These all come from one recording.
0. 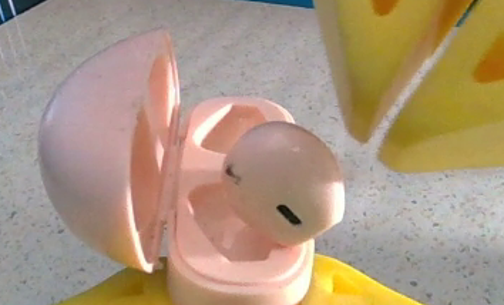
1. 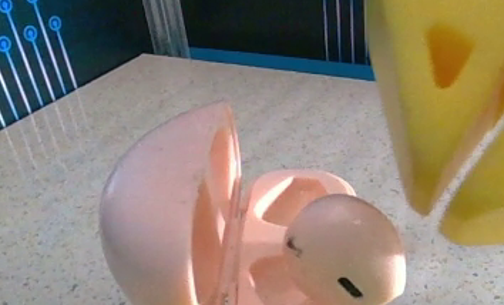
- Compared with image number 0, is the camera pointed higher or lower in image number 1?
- higher
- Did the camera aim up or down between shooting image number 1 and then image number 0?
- down
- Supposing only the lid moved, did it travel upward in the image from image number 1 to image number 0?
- yes
